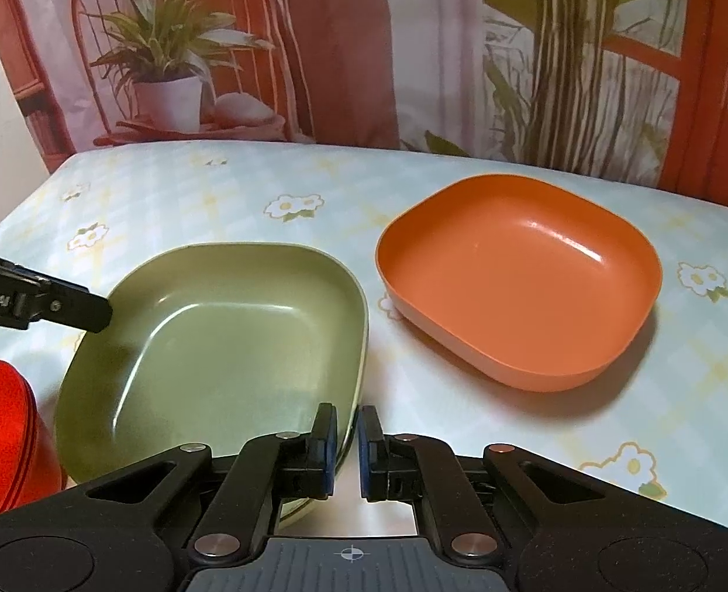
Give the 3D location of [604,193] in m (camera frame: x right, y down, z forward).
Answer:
(0.196, -0.085, 0.313)

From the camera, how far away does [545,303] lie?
22.7 centimetres

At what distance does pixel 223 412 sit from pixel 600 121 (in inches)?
15.16

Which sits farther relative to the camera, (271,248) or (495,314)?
(495,314)

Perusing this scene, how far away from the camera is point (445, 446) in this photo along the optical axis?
0.09 metres

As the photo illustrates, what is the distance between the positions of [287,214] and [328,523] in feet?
0.73

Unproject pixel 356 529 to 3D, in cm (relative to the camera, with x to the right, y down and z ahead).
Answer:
(-0.2, 9.3, 15.7)

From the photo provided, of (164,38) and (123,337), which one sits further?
(164,38)

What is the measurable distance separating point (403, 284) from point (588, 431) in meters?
0.12

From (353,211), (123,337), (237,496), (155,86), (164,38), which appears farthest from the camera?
(155,86)

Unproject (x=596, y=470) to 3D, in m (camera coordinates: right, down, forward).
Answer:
(0.102, 0.074, 0.161)

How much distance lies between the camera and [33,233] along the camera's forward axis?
368mm

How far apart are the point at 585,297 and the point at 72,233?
0.42 metres

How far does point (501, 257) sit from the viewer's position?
0.25m

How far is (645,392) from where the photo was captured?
0.18 meters

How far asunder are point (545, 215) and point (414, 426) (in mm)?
162

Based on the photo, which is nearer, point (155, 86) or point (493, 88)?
point (493, 88)

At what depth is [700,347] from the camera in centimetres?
19.3

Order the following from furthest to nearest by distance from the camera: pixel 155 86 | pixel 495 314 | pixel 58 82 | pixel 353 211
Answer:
pixel 58 82 > pixel 155 86 > pixel 353 211 > pixel 495 314

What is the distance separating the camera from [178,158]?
42.8 cm

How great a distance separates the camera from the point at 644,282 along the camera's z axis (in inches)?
7.95

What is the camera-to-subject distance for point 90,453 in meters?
0.15

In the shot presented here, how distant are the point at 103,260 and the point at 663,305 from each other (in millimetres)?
401
